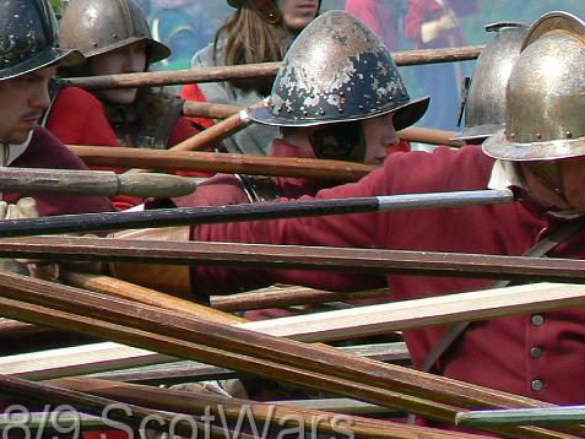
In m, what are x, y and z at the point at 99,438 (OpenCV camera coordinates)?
(-0.45, 0.51, 8.73)

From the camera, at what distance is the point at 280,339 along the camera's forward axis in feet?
25.5

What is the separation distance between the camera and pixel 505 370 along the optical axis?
28.3 ft

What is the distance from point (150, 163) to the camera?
1149cm

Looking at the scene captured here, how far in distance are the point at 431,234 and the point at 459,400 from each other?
40.3 inches

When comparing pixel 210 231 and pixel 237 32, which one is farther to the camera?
pixel 237 32

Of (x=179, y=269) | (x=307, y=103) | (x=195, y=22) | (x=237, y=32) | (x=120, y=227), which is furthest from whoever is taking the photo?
(x=195, y=22)

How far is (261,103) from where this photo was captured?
11.5 metres

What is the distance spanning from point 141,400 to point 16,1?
2.22 m

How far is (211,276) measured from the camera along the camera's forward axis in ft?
29.2

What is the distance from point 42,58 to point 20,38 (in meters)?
0.08

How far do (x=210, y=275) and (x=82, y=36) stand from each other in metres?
5.91

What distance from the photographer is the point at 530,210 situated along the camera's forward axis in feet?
28.9

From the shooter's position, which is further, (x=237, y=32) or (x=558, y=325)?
(x=237, y=32)

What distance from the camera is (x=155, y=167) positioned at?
1155 cm

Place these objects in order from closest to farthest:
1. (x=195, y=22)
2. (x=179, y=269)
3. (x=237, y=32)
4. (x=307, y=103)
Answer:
1. (x=179, y=269)
2. (x=307, y=103)
3. (x=237, y=32)
4. (x=195, y=22)

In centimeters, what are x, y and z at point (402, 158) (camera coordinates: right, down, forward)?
(26, -15, 904)

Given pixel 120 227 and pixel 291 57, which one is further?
pixel 291 57

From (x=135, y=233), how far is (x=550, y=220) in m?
1.02

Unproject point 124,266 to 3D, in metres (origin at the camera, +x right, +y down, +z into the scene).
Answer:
(-0.39, 0.11, 8.77)

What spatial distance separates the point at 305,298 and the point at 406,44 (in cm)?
1938

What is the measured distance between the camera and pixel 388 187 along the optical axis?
891 cm

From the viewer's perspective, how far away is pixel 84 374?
314 inches
